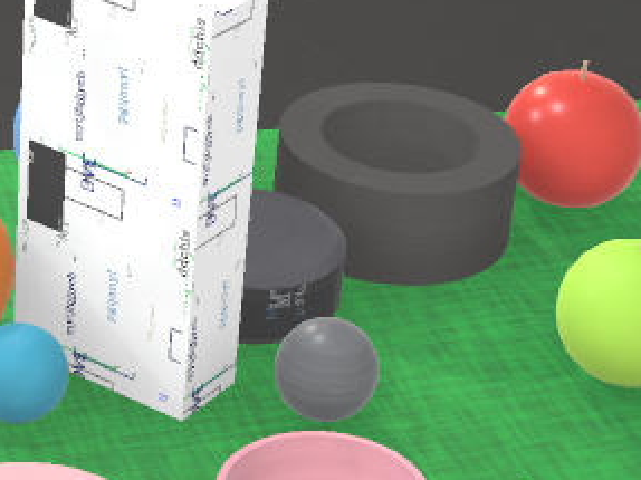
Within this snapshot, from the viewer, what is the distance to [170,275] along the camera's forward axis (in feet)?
2.858

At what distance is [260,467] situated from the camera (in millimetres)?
841

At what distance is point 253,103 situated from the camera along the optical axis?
2.818 ft

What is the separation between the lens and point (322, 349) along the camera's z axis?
34.78 inches

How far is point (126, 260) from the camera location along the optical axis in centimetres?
88.1

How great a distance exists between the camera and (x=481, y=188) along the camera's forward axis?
3.275 ft
